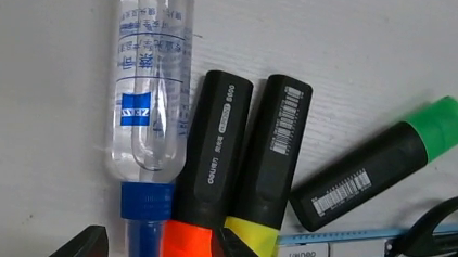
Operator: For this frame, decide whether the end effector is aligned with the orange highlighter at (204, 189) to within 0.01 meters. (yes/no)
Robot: No.
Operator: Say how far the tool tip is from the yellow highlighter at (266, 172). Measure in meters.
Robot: Around 0.074 meters.
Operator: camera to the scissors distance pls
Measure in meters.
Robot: Around 0.220 meters.
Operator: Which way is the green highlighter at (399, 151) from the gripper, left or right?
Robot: Right.
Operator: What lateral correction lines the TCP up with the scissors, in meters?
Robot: 0.136 meters to the right.
